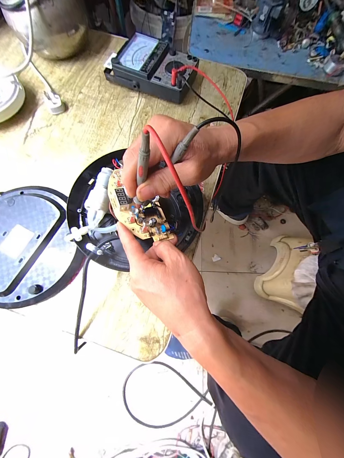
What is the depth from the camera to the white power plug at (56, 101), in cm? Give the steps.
Edges: (49, 91), (60, 114)
Physical size across the line of sight ≈ 5.6 cm
Apparent size = √((60 - 49)² + (114 - 91)²) = 25 px
Focal length ≈ 180 px
Distance from the camera = focal length × physical size / apparent size = 180 × 5.6 / 25 = 40.3 cm
